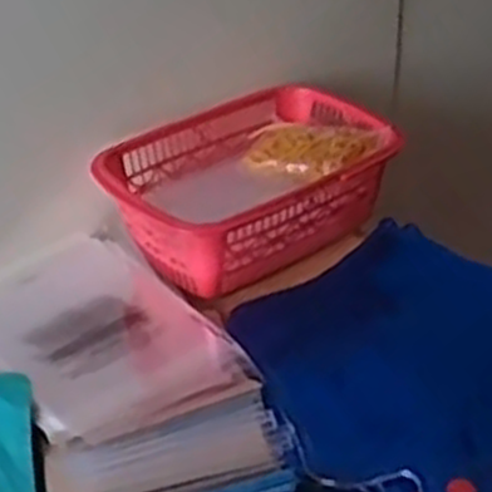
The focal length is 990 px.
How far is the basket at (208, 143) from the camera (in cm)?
76.1
